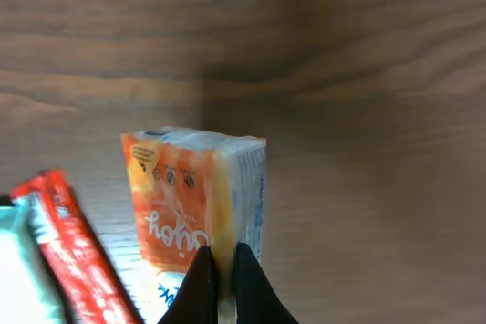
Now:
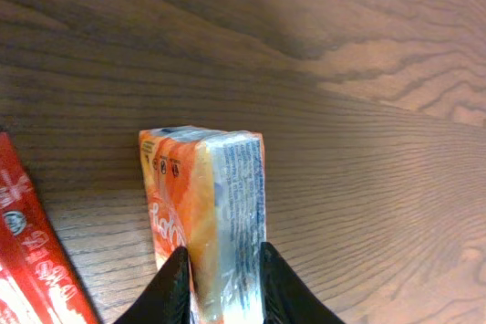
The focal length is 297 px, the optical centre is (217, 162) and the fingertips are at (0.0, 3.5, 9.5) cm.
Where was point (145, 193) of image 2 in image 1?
[132, 200]
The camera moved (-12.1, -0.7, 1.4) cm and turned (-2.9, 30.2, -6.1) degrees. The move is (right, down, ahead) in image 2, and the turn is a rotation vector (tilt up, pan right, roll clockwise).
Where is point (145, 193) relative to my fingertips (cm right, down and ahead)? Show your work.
Same point in image 1: (132, 200)
Lens distortion: small
Without the rotation = (132, 200) rotated by (2.9, -30.2, 6.1) degrees = (-96, 173)
Parallax in x = -96 − 145 = -241 px
Pixels from centre = -96 − 217 = -313 px
Depth = (focal length × move right − pixels from centre × move ahead) / parallax = (297 × (-12.1) − (-313) × 1.4) / (-241) = (-3593.7 − (-438.2)) / (-241) = -3155.5 / (-241) = 13.1 cm
Right of the camera = (x − centre x) × depth / focal length = (145 − 217) × 13.1 / 297 = -3.2 cm
Down from the camera = (y − centre y) × depth / focal length = (193 − 162) × 13.1 / 297 = 1.4 cm
Offset = (right, down, depth) − fingertips = (-3.2, 1.4, 13.1) − (0.0, 3.5, 9.5) = (-3.2, -2.1, 3.6) cm
Would the fingertips close on that exact spot? no
